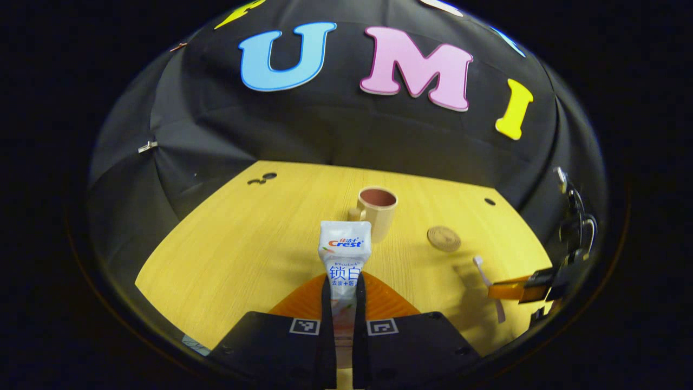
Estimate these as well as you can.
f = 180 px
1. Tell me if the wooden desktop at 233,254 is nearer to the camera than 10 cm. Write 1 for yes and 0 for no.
0
